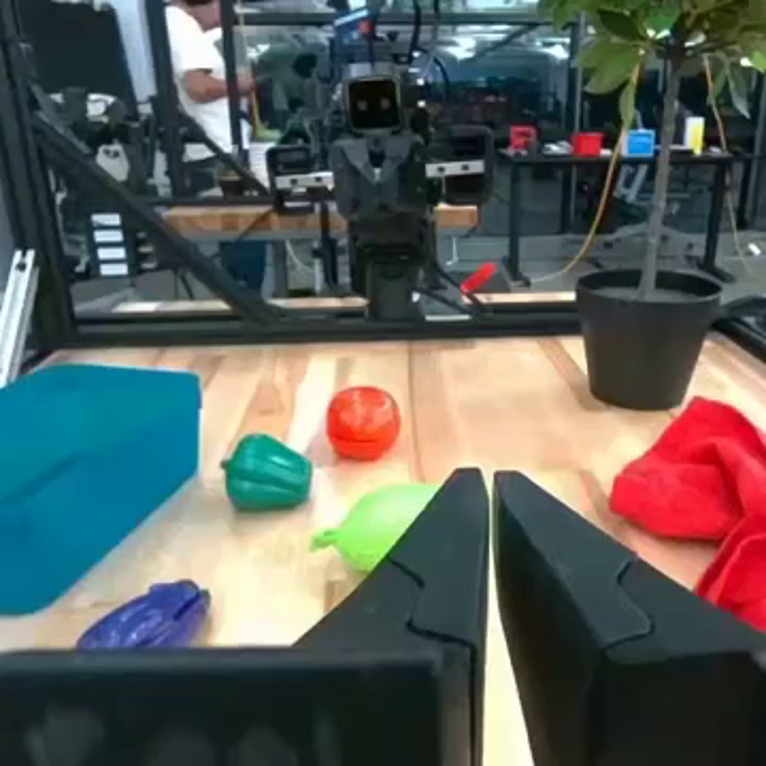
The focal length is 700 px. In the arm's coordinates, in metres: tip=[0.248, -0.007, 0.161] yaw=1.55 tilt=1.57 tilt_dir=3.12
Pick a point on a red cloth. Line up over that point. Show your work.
Red cloth: pixel (737, 479)
Where the gripper would land: below the image
Error right in the image ~ 0.155 m
Error up in the image ~ 0.247 m
Image right, in the arm's axes = (cos(yaw), sin(yaw)) = (cos(1.55), sin(1.55)) = (0.021, 1.000)
Image up, in the arm's axes = (-sin(yaw), cos(yaw)) = (-1.000, 0.021)
Move = error right * image right + error up * image up = 0.155 * (0.021, 1.000) + 0.247 * (-1.000, 0.021) = (-0.244, 0.160) m
New position = tip + move = (0.248, -0.007) + (-0.244, 0.160) = (0.004, 0.153) m
Distance to move = sqrt((-0.244)**2 + 0.160**2) = 0.292 m
Lined up before moving (within 0.02 m)? 0.292 >= 0.02, so no
